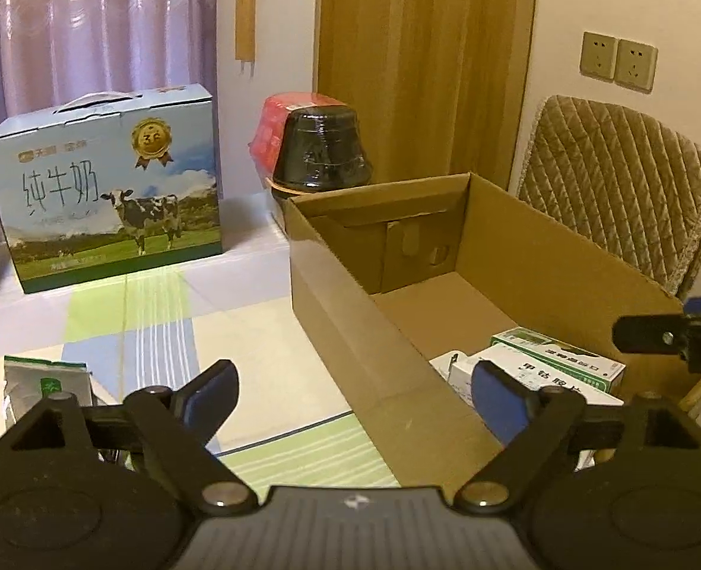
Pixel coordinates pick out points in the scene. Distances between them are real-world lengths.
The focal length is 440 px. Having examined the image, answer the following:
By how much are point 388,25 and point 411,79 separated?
11.1 cm

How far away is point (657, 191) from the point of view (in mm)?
601

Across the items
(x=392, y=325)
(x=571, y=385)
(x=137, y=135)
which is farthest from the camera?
(x=137, y=135)

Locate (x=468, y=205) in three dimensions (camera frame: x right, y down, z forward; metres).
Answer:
(0.131, -0.088, 0.479)

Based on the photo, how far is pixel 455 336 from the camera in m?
0.44

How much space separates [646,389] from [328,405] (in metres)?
0.27

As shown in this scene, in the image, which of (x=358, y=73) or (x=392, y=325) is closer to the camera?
(x=392, y=325)

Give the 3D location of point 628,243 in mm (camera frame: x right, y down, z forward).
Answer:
(490, -68, 670)

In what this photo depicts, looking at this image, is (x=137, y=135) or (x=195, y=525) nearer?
(x=195, y=525)

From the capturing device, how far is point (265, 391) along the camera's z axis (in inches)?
14.52

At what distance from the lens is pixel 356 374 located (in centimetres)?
32.1

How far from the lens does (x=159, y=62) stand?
1146 mm

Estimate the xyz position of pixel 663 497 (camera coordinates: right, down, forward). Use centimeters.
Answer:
(4.9, 3.4, 5.1)

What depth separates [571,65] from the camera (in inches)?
29.12

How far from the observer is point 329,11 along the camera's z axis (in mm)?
594

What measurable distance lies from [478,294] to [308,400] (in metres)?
0.24

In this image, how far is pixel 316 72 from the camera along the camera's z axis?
2.112ft

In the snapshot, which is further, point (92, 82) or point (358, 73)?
point (92, 82)

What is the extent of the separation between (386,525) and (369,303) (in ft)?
0.69

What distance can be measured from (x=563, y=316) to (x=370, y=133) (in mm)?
494

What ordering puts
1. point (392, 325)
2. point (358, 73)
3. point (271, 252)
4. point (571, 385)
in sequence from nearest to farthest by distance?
point (392, 325) < point (571, 385) < point (271, 252) < point (358, 73)

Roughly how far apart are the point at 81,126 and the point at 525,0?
85.8 centimetres

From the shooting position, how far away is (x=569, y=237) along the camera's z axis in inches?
14.17
